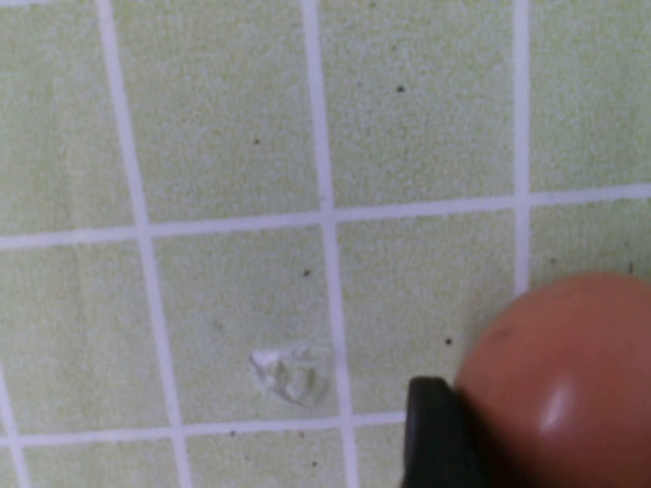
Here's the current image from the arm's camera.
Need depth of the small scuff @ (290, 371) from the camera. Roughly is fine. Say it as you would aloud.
Fourteen centimetres.
